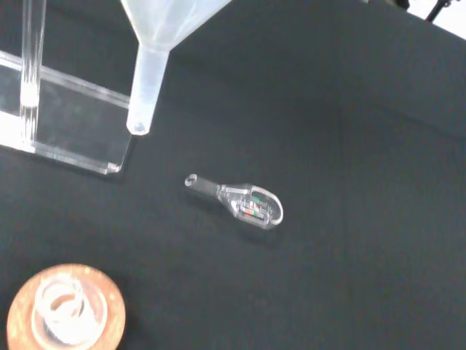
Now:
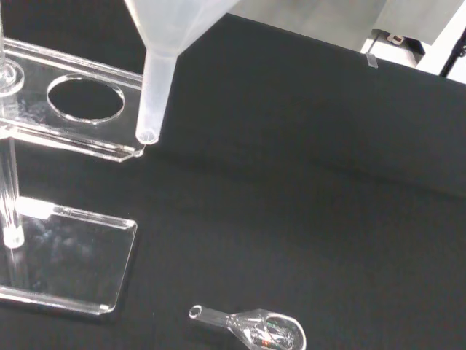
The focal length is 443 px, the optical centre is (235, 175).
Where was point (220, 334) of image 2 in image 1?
[211, 202]
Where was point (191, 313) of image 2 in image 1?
[186, 182]
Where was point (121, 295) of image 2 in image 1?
[126, 161]
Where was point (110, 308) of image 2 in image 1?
[117, 167]
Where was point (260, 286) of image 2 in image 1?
[246, 171]
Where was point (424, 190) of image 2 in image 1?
[397, 113]
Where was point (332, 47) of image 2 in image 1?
out of view
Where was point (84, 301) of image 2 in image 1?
[93, 159]
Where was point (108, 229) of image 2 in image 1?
[113, 105]
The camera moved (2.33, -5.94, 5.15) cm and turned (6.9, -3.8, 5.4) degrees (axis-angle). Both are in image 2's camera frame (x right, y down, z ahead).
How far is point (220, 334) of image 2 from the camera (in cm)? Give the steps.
Match in image 1: (211, 202)
Lens distortion: small
With the camera's turn undone = (211, 202) rotated by (-6.9, 3.8, -5.4) degrees = (245, 257)
Parallax in y = 257 − 334 = -77 px
Pixels from centre = 257 − 175 = 82 px
Depth = (focal length × move down − pixels from centre × move ahead) ÷ parallax = (443 × (-5.94) − 82 × 5.15) ÷ (-77) = (-2631.42 − 422.3) ÷ (-77) = -3053.72 ÷ (-77) = 39.7 cm
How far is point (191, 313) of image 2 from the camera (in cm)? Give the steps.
Match in image 1: (186, 182)
Lens distortion: small
With the camera's turn undone = (186, 182) rotated by (-6.9, 3.8, -5.4) degrees = (219, 239)
Parallax in y = 239 − 313 = -74 px
Pixels from centre = 239 − 175 = 64 px
Depth = (focal length × move down − pixels from centre × move ahead) ÷ parallax = (443 × (-5.94) − 64 × 5.15) ÷ (-74) = (-2631.42 − 329.6) ÷ (-74) = -2961.02 ÷ (-74) = 40.0 cm
